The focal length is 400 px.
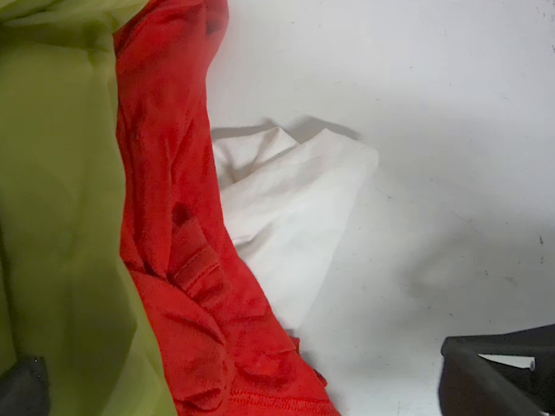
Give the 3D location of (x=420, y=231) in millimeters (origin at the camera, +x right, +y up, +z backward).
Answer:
(119, -16, -360)

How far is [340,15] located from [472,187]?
0.20 m

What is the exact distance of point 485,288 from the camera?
39.5 centimetres

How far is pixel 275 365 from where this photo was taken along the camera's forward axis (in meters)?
0.26

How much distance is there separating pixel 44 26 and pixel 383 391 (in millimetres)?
315

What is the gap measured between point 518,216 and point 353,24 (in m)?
0.25

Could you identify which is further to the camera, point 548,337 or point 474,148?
point 474,148

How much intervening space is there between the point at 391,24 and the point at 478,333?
26.7 cm

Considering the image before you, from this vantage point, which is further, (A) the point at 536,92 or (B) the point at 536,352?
(A) the point at 536,92

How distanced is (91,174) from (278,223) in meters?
0.16

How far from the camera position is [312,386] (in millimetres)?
262

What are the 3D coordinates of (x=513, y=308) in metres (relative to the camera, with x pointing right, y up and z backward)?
(0.218, -0.084, -0.412)

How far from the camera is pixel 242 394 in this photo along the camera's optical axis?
0.24 meters

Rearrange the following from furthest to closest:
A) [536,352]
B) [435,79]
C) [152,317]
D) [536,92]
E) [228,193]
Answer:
[536,92] → [435,79] → [536,352] → [228,193] → [152,317]

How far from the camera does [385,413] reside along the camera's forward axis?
330mm

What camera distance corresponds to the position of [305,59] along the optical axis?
0.31 metres

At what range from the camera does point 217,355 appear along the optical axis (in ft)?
0.67

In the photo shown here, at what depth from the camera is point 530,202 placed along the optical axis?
439 mm

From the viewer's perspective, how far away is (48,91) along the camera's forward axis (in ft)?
0.38

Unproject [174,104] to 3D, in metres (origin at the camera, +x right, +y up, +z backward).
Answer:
(-0.057, 0.054, -0.213)

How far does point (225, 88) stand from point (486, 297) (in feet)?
0.97

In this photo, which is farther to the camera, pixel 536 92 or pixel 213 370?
pixel 536 92

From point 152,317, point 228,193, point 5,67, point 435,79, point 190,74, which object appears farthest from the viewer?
point 435,79
